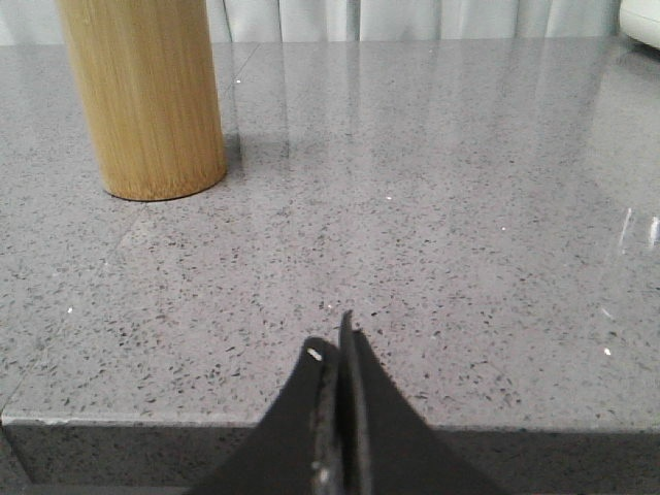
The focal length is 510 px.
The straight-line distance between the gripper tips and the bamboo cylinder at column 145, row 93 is 22.1 centimetres.
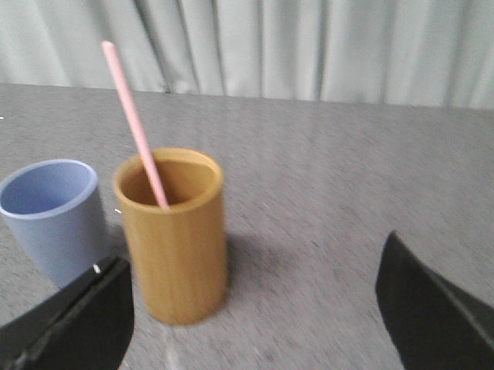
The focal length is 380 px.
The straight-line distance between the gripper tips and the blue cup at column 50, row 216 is 23.4 centimetres.
